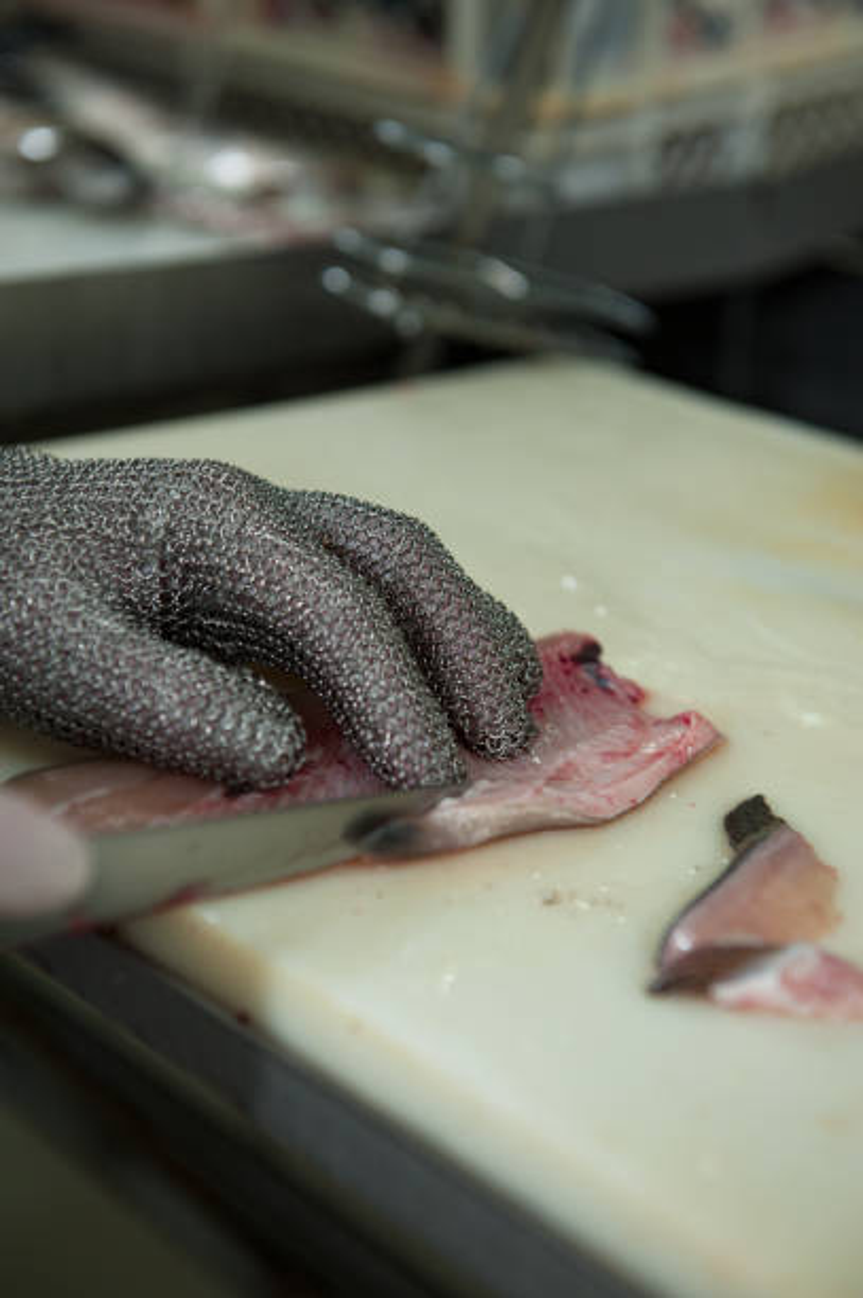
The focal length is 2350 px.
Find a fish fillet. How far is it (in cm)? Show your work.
Location: (492, 804)
Endpoints: (22, 792), (715, 734)
Size in pixels = sqrt((715 - 22)^2 + (792 - 734)^2) = 695 px
Physical size ≈ 20.2 cm
Distance = focal length * physical size / size in pixels = 2350 * 20.2 / 695 = 68.3 cm
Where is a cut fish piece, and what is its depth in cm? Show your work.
Location: (751, 900)
Endpoints: (654, 989), (811, 845)
Size in pixels = sqrt((811 - 654)^2 + (989 - 845)^2) = 213 px
Physical size ≈ 5.7 cm
Distance = focal length * physical size / size in pixels = 2350 * 5.7 / 213 = 62.9 cm
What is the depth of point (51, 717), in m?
0.673
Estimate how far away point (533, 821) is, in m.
0.668
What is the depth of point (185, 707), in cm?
64.8
